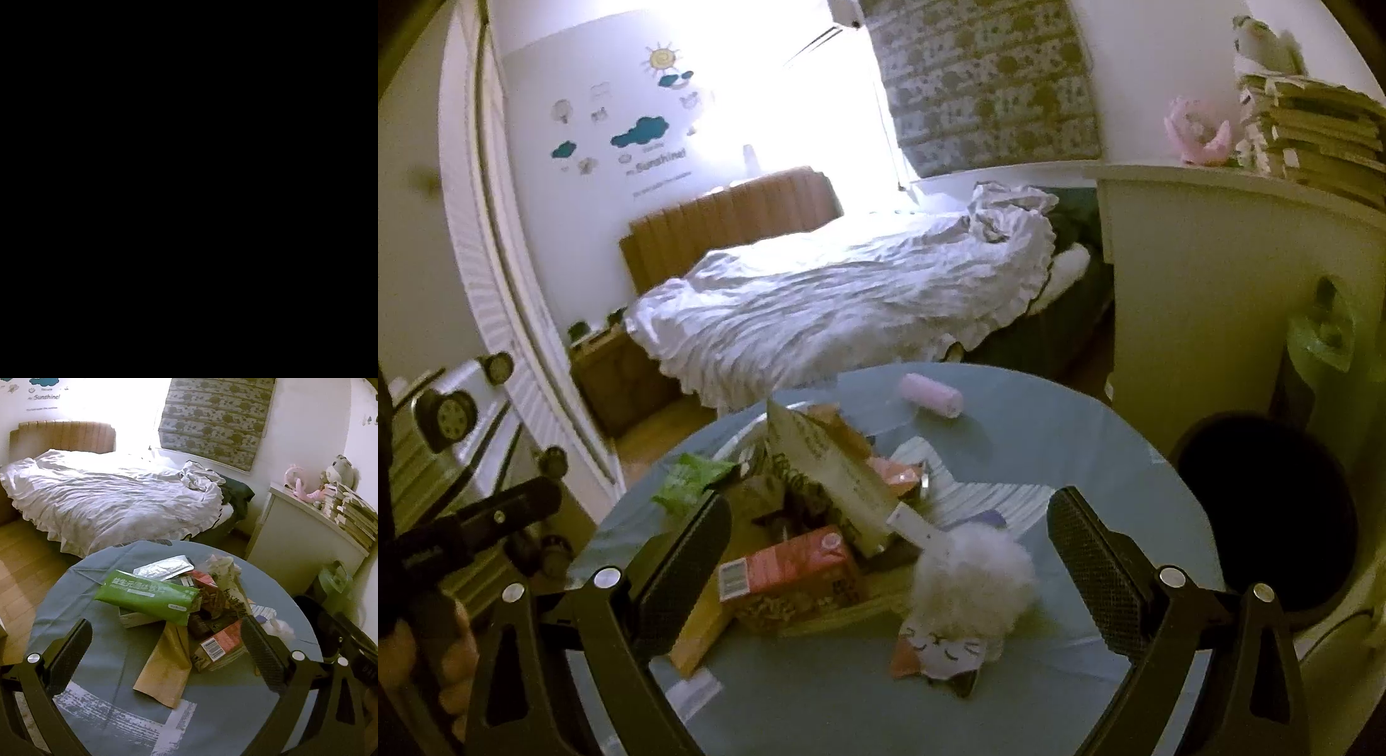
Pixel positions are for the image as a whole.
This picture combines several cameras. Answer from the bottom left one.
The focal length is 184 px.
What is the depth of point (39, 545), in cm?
118.9
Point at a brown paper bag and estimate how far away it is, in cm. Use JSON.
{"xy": [167, 667], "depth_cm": 21.9}
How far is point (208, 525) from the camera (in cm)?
100.4
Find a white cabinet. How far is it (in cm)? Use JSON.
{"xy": [307, 536], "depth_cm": 63.7}
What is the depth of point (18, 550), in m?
1.099
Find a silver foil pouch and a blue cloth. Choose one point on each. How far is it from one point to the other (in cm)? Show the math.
Silver foil pouch: pixel (163, 568), depth ≈ 30.0 cm
Blue cloth: pixel (99, 667), depth ≈ 20.8 cm
Difference across the image ≈ 15.7 cm
Depth difference = 30.0 − 20.8 = 9.2 cm
Distance = √(difference across the image² + depth difference²) = √(15.7² + 9.2²) = 18.2 cm
